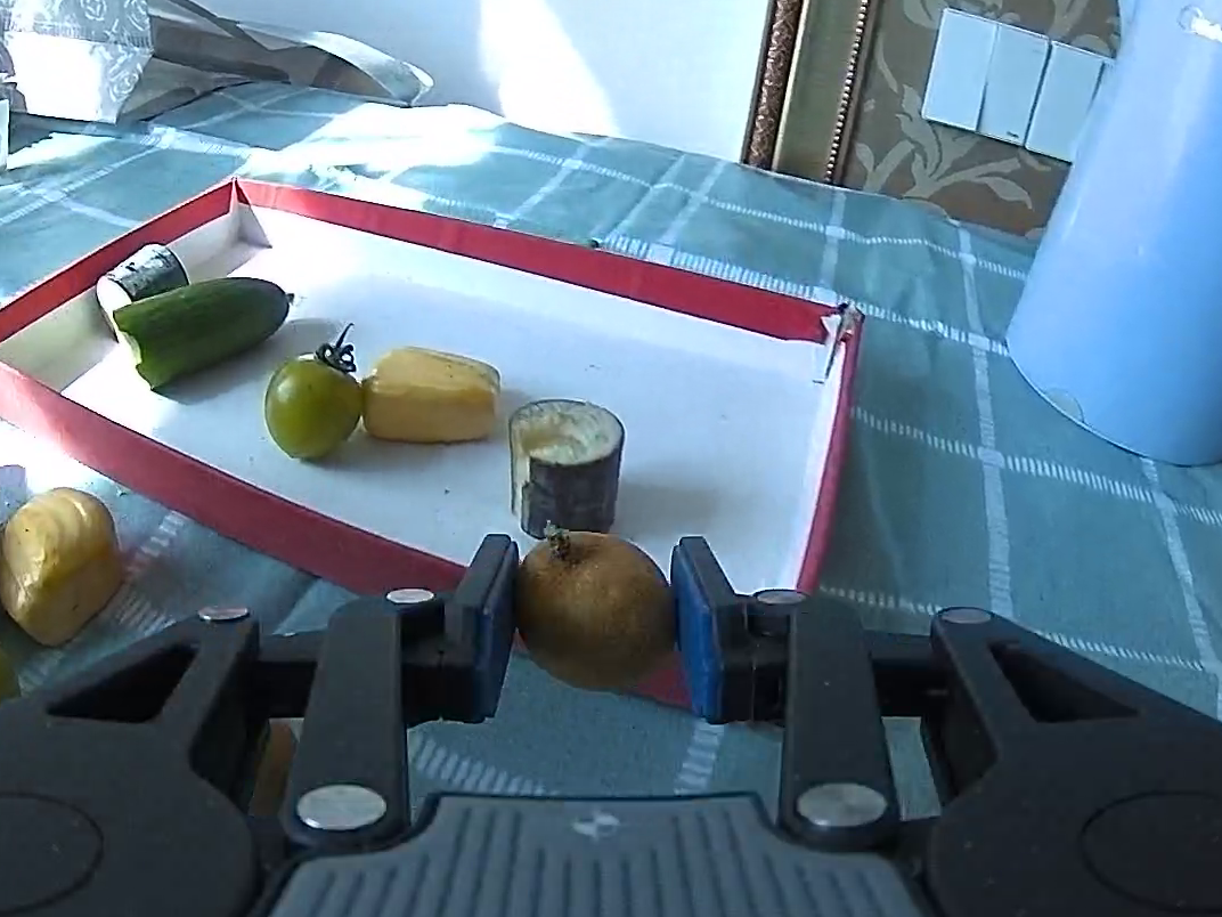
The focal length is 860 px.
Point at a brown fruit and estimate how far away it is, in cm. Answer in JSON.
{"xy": [593, 621], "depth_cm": 12.5}
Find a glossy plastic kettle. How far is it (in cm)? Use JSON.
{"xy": [1206, 233], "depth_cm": 30.9}
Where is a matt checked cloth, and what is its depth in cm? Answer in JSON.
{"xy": [1058, 506], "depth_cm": 31.2}
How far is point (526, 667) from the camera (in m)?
0.227
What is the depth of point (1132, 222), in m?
0.337
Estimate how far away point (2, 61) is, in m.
0.546
